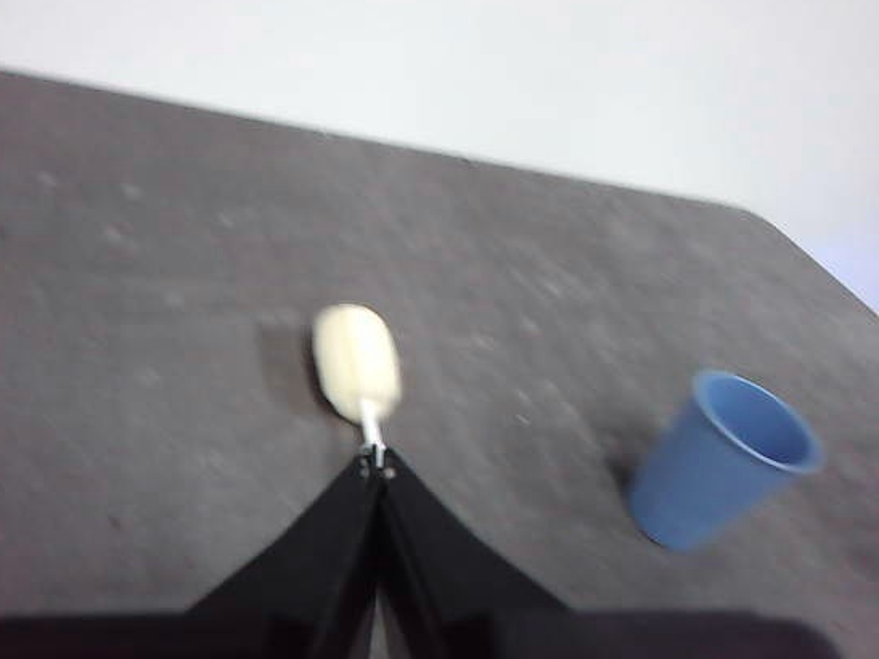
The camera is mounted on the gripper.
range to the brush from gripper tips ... 31.0 cm.
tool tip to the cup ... 36.9 cm.
